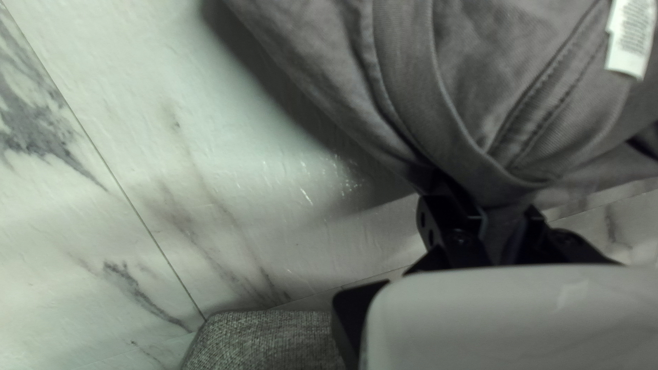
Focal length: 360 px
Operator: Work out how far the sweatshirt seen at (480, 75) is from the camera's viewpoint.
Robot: Around 11.5 centimeters.
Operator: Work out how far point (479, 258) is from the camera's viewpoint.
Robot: Around 10.5 centimeters.
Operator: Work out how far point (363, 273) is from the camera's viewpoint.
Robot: Around 22.8 centimeters.
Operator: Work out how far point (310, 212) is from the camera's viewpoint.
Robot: Around 20.2 centimeters.
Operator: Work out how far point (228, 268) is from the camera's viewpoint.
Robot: Around 21.3 centimeters.
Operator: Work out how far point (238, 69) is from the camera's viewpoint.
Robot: Around 16.3 centimeters.
